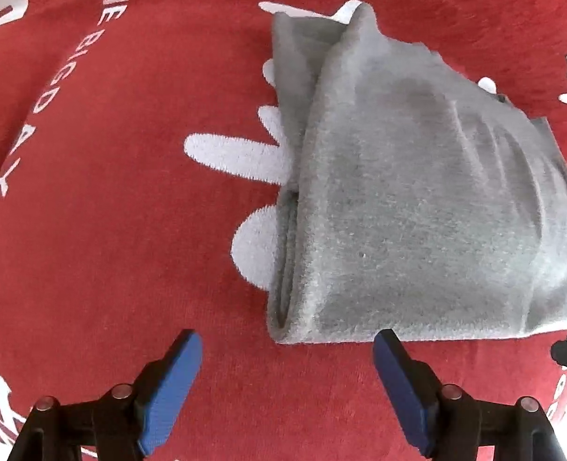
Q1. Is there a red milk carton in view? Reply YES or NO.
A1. NO

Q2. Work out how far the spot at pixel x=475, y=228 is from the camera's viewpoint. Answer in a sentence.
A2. Relative to the camera, the spot at pixel x=475, y=228 sits at a depth of 18.7 cm.

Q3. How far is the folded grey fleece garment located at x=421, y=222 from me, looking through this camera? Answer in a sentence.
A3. The distance between the lens and the folded grey fleece garment located at x=421, y=222 is 17.6 cm.

